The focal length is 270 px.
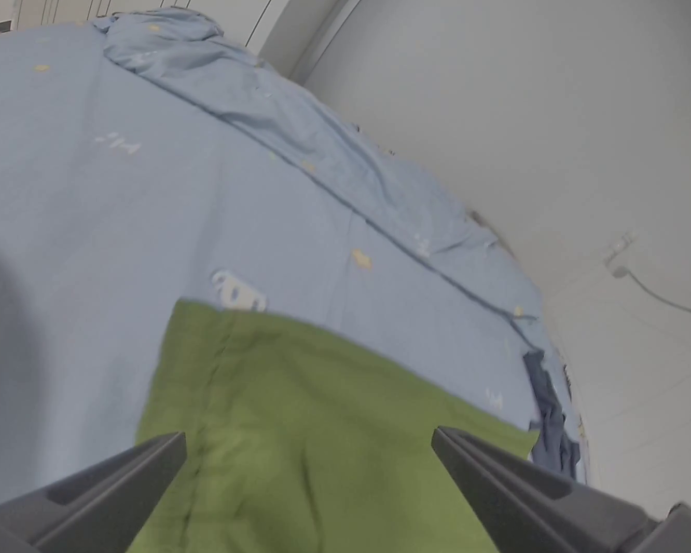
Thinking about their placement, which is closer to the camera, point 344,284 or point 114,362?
point 114,362

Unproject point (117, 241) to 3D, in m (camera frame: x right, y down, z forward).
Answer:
(-0.171, -0.032, 0.160)

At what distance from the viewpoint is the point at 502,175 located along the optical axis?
1.34 meters

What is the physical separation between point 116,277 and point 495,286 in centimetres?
68.1

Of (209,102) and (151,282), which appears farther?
(209,102)

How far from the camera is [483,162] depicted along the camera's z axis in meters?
1.32

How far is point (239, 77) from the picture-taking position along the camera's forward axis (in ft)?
1.40

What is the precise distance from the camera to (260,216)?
282mm

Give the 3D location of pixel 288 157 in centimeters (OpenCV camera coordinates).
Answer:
(-8.7, -19.1, 40.5)

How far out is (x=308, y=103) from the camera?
0.48 metres

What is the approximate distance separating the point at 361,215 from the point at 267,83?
0.34m

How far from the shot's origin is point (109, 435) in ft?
0.30

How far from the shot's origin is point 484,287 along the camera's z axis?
0.57 metres

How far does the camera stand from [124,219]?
173 mm

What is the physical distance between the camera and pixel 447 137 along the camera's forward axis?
4.209ft

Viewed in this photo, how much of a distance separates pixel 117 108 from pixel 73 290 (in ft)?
0.94

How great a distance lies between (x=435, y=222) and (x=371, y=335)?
334 mm

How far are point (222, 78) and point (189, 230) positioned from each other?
384 mm

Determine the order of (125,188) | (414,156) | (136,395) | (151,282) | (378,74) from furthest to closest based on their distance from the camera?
(414,156) → (378,74) → (125,188) → (151,282) → (136,395)

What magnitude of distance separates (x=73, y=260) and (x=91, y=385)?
9.1cm

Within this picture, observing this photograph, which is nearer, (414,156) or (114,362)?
(114,362)

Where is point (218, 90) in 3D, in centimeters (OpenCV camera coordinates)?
(-20.3, -32.3, 37.5)

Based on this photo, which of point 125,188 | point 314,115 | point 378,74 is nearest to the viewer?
point 125,188
